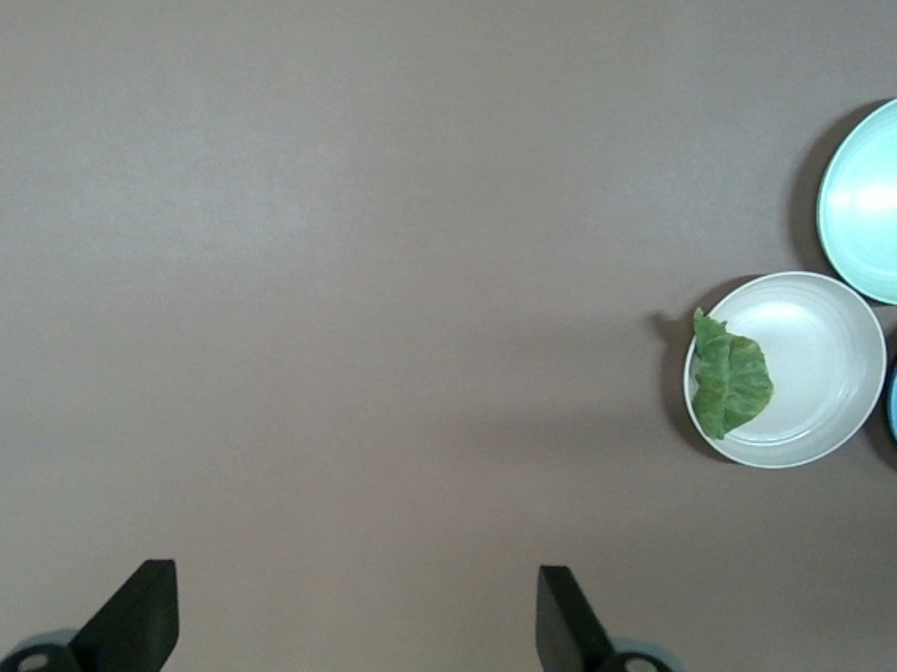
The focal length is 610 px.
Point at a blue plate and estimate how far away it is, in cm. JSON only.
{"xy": [856, 207], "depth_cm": 58.7}
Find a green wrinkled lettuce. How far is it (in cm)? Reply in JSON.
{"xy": [733, 380], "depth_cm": 61.5}
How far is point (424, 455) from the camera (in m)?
0.65
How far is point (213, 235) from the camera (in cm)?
61.0
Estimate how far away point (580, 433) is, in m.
0.64
